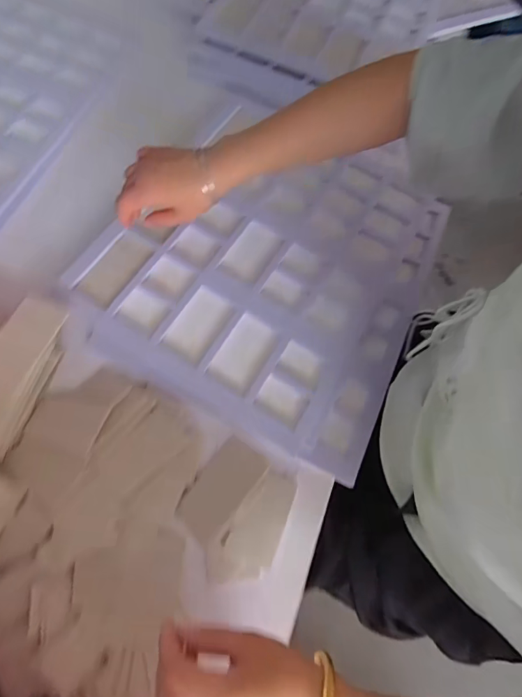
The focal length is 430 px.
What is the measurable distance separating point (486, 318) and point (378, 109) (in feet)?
0.69

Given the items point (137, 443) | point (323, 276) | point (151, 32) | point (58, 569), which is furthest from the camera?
point (151, 32)

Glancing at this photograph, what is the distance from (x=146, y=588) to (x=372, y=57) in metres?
0.81

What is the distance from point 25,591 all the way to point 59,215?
47.6 cm

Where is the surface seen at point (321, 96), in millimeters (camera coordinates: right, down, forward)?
(55, -231, 370)

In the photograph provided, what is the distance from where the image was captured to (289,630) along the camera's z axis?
46.2 centimetres

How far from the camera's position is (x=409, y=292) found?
0.58 metres

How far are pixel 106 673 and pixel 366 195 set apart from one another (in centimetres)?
60.1

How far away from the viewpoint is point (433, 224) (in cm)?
61.1

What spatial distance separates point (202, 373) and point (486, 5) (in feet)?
3.04

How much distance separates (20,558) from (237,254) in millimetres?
394

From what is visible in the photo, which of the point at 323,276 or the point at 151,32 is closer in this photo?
the point at 323,276

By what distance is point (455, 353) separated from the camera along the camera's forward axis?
0.36m

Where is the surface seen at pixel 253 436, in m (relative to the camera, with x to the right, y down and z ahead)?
(-0.008, 0.095, 0.496)

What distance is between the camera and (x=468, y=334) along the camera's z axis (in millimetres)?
345

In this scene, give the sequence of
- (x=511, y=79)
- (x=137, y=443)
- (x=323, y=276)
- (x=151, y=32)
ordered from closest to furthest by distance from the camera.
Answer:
1. (x=511, y=79)
2. (x=137, y=443)
3. (x=323, y=276)
4. (x=151, y=32)

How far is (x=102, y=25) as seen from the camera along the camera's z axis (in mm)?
661

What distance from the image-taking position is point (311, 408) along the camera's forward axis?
1.660ft

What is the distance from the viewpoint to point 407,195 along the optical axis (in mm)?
605

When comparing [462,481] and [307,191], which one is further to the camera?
[307,191]

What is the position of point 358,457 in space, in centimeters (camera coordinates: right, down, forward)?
(11.2, 12.2, 51.3)

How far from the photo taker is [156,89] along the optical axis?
25.81 inches
